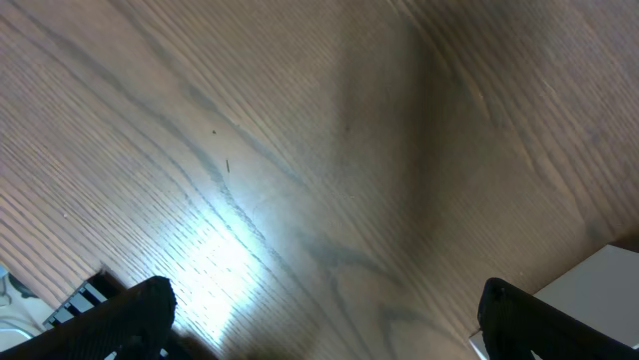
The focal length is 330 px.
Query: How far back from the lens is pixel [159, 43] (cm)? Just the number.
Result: 30.3
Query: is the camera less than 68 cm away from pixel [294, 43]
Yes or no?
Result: Yes
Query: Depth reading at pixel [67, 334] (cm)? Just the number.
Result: 6.2
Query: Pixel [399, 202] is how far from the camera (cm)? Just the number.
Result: 33.0
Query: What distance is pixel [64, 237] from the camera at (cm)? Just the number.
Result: 31.3
